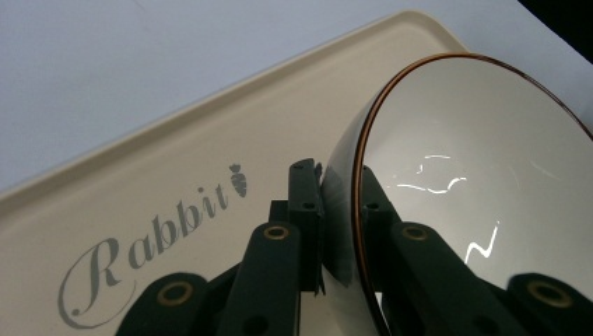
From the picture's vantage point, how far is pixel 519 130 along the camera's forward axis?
103 mm

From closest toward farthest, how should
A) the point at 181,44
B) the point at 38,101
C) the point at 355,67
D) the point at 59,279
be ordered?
the point at 59,279 < the point at 38,101 < the point at 181,44 < the point at 355,67

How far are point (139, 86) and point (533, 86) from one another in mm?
192

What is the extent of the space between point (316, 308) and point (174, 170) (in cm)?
10.6

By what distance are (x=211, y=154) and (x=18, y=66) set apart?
0.114m

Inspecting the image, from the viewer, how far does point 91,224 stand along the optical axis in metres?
0.142

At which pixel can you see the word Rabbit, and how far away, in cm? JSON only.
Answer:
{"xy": [150, 245], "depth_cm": 14.6}

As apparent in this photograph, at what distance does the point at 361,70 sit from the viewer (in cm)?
24.5

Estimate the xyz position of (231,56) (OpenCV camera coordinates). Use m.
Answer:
(-0.046, -0.078, 0.213)

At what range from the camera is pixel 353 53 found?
251 mm

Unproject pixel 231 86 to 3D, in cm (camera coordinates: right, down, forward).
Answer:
(-4.4, -5.5, 20.2)

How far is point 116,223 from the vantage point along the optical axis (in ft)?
0.477

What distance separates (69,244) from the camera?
136 mm

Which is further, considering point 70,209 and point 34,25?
point 34,25

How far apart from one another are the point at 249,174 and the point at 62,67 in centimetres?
12.2

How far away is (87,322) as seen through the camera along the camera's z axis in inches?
4.99

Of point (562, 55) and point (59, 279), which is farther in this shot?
point (562, 55)

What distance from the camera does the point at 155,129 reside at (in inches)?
6.36
